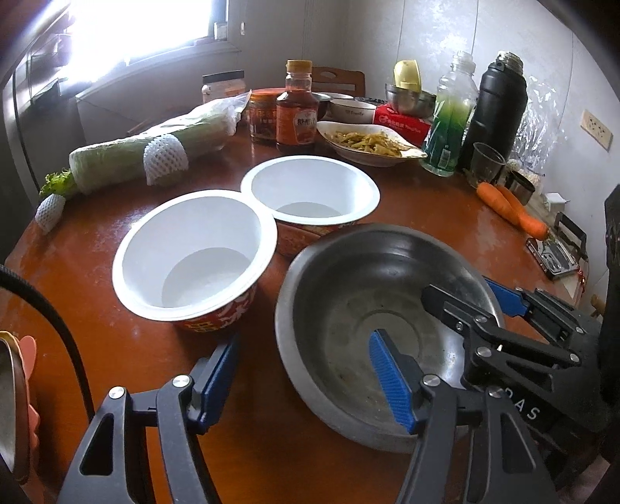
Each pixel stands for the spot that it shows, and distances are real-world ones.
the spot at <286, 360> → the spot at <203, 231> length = 12 centimetres
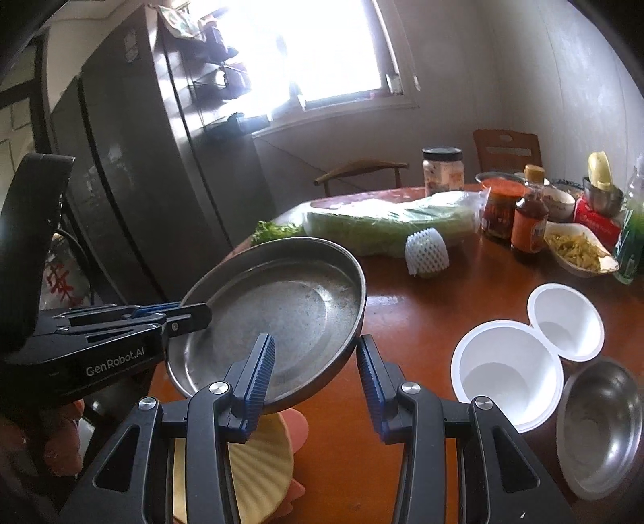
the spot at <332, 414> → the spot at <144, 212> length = 102 centimetres
